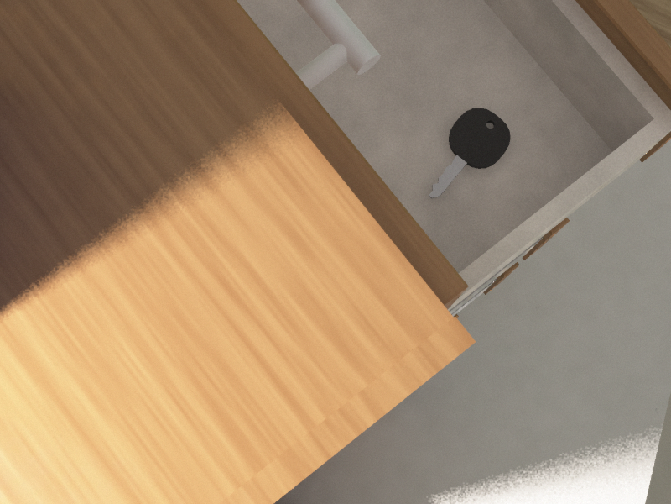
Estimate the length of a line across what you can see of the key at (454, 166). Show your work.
True size ≈ 5.2 cm
Endpoints: (430, 196), (497, 116)
Apparent size = √((497 - 430)² + (196 - 116)²) = 104 px
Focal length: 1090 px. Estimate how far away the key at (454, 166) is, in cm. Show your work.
Depth = focal length · true size / apparent size = 1090 · 5.2 / 104 = 54.5 cm
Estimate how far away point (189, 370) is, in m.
0.33
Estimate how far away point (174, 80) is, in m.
0.34
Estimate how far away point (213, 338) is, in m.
0.33
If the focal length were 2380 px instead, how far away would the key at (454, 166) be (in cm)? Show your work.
Depth = focal length · true size / apparent size = 2380 · 5.2 / 104 = 119.0 cm
